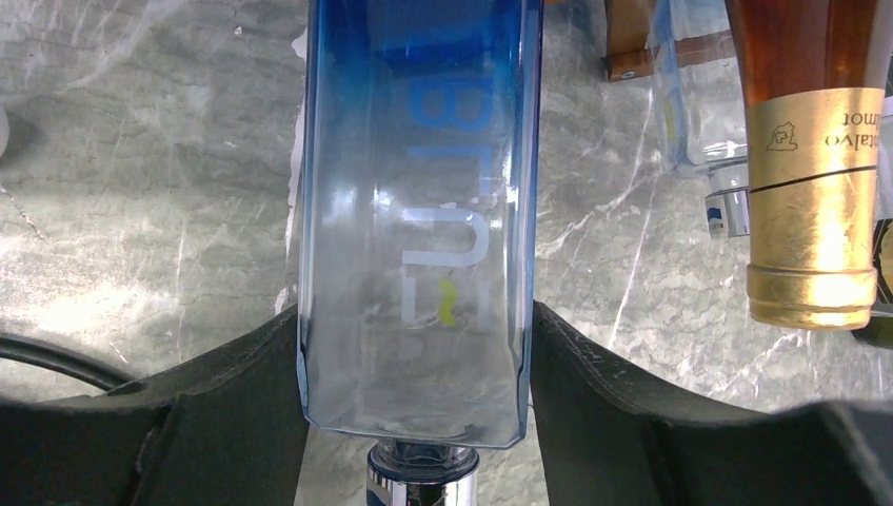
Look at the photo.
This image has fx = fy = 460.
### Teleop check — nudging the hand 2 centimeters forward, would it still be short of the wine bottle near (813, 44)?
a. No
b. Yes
b

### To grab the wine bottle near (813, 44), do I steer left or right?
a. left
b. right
b

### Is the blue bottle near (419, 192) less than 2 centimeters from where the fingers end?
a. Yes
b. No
b

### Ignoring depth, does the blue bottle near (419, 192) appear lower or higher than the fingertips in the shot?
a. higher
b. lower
a

